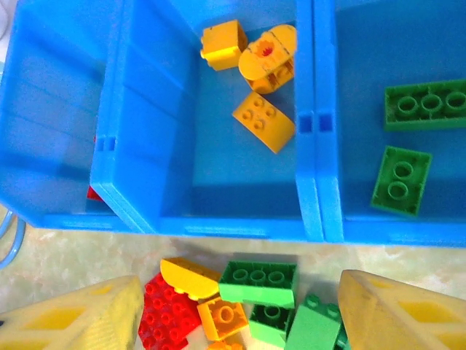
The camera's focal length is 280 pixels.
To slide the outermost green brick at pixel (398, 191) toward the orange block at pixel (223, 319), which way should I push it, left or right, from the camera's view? Left
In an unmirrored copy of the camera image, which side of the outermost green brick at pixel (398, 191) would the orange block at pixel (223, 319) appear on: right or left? Left
